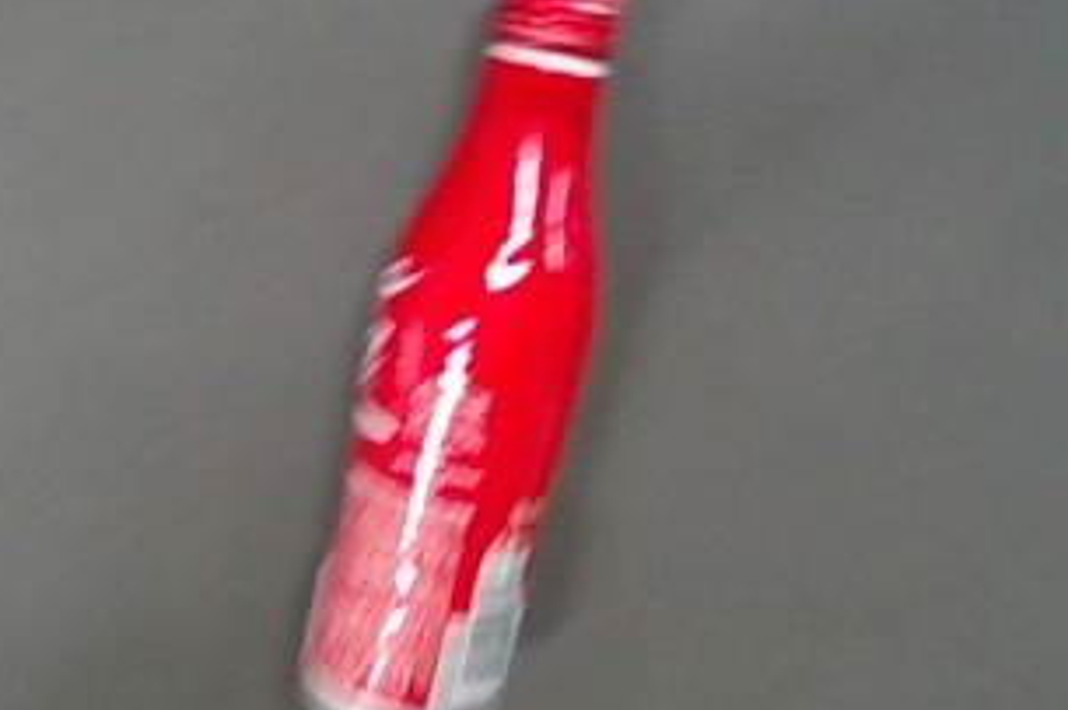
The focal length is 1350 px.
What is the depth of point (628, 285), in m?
0.35
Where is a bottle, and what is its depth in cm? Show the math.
Pixel: (474, 358)
Opposite edges: (370, 334), (579, 381)
Size in pixels = sqrt((579 - 370)^2 + (381 - 334)^2) = 214 px
True size ≈ 4.8 cm
Distance from the camera = focal length * true size / size in pixels = 1350 * 4.8 / 214 = 30.3 cm
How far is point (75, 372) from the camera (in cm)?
33.9
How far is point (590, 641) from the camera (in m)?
0.37
